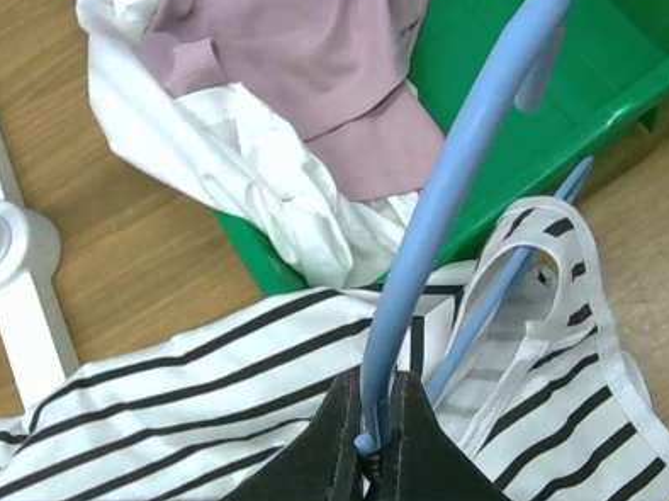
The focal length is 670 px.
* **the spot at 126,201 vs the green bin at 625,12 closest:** green bin at 625,12
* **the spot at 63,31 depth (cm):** 49.0
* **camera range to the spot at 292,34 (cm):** 37.6
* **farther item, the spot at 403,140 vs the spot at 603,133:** spot at 403,140
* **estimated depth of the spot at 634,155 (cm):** 33.3
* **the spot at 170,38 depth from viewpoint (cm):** 36.2
